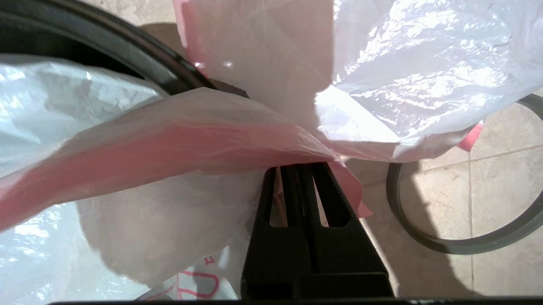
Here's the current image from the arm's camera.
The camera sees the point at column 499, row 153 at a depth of 39cm.
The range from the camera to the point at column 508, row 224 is 43cm.
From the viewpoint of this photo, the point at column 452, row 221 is 43cm away.
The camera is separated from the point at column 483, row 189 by 41cm.
